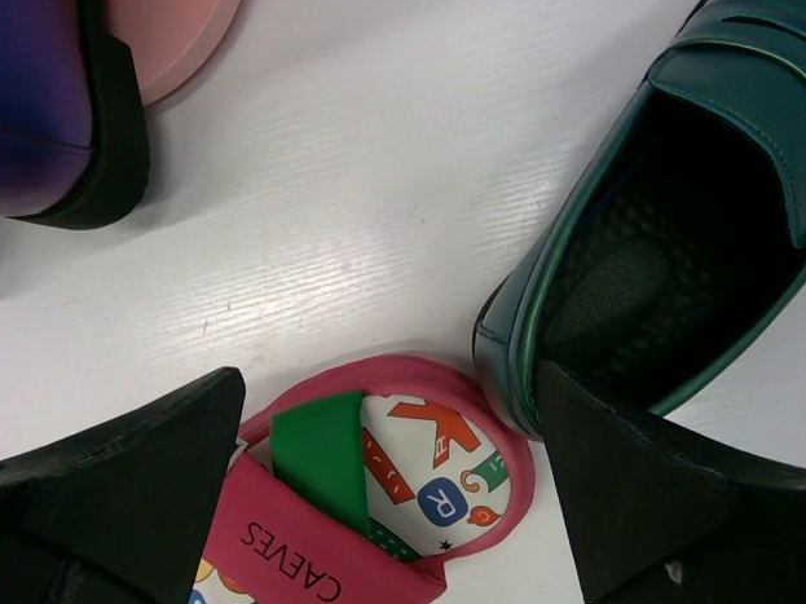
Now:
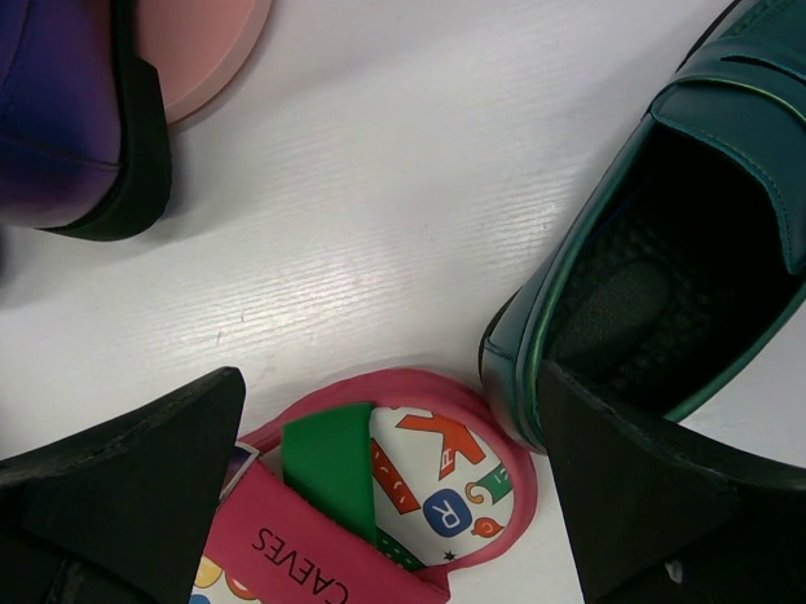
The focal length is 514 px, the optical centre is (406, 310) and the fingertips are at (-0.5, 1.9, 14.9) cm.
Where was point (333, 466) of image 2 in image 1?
[323, 457]
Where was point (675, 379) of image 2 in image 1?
[676, 361]
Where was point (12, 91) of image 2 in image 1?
out of view
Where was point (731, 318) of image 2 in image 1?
[734, 296]
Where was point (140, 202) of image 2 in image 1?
[116, 187]
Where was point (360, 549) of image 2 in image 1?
[352, 541]
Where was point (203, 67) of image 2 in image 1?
[179, 44]
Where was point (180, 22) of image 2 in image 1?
out of view
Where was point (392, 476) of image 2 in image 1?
[385, 466]
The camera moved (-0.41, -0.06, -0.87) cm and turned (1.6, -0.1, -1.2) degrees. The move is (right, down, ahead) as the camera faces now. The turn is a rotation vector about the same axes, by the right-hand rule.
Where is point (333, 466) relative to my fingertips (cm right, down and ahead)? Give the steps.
Same point in image 1: (323, 457)
Lens distortion: small
Without the rotation = (323, 457) rotated by (-1.6, 0.1, 1.2) degrees = (320, 471)
Shift in x = 320 − 333 = -13 px
Pixels from centre = 320 − 406 = -86 px
Depth = (focal length × move right − pixels from centre × move ahead) ÷ shift = (514 × (-0.41) − (-86) × (-0.87)) ÷ (-13) = (-210.74 − 74.82) ÷ (-13) = -285.56 ÷ (-13) = 22.0 cm
Right of the camera = (x − centre x) × depth ÷ focal length = (333 − 406) × 22.0 ÷ 514 = -3.1 cm
Down from the camera = (y − centre y) × depth ÷ focal length = (466 − 310) × 22.0 ÷ 514 = 6.7 cm
Offset = (right, down, depth) − fingertips = (-3.1, 6.7, 22.0) − (-0.5, 1.9, 14.9) = (-2.6, 4.8, 7.1) cm
Is that point where the fingertips would close? no
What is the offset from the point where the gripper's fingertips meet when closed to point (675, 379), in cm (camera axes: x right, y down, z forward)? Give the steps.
Same point in image 1: (676, 361)
Lens distortion: small
Without the rotation = (676, 361) rotated by (-1.6, 0.1, 1.2) degrees = (677, 381)
Shift in x = 677 − 675 = 2 px, too small to triangulate
Depth ≈ 20.7 cm
Right of the camera ≈ 11.0 cm
Down from the camera ≈ 2.8 cm
Offset = (right, down, depth) − fingertips = (11.0, 2.8, 20.7) − (-0.5, 1.9, 14.9) = (11.5, 0.9, 5.8) cm
Is that point where the fingertips would close? no
